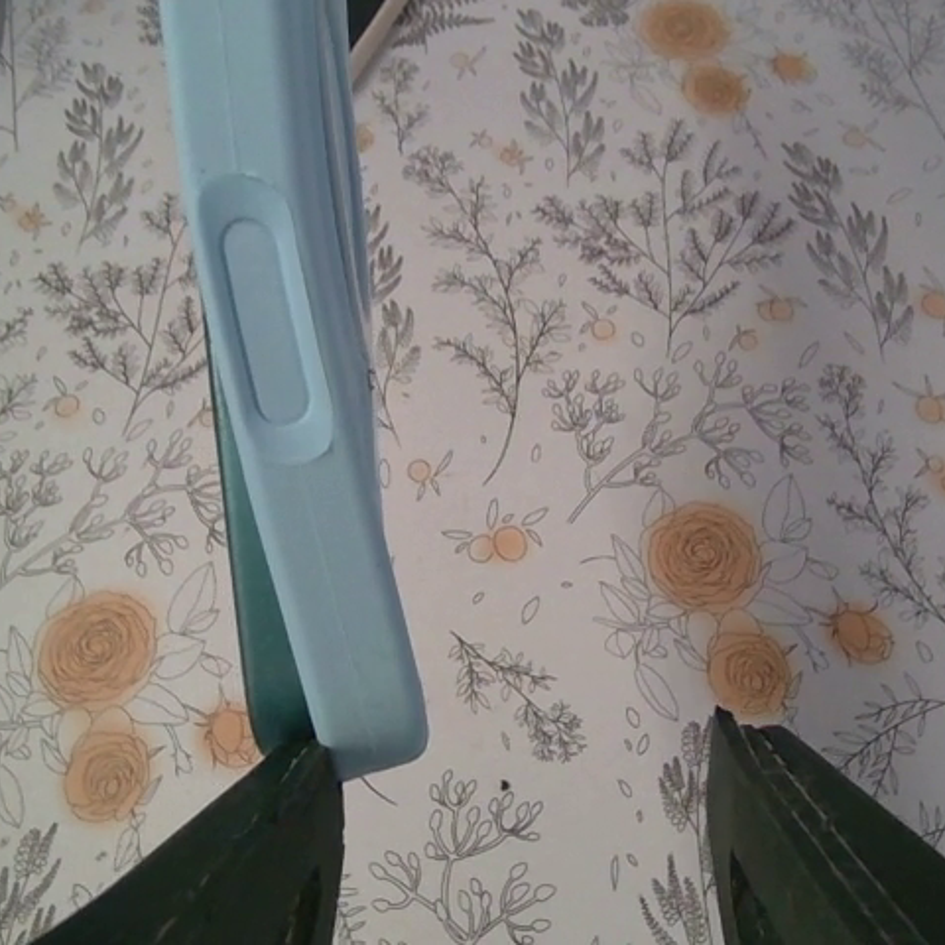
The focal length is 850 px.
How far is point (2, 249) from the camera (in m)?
0.345
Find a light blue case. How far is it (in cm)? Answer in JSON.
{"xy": [258, 50], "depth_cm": 7.6}
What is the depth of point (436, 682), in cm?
27.1
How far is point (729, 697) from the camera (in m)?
0.268
